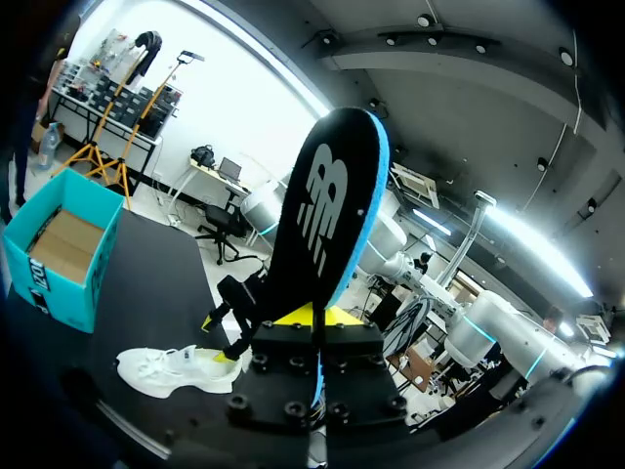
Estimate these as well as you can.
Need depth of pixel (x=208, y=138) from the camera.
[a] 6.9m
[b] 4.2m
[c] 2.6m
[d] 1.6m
[c]
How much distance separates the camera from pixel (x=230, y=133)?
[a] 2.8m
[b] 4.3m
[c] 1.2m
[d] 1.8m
[a]
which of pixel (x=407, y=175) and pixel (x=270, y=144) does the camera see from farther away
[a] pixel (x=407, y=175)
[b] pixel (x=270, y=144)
[a]
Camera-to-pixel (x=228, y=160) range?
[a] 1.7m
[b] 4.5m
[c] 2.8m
[c]
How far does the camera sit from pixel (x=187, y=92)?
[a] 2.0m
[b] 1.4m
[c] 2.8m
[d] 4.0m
[a]
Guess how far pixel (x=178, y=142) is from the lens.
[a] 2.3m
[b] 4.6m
[a]
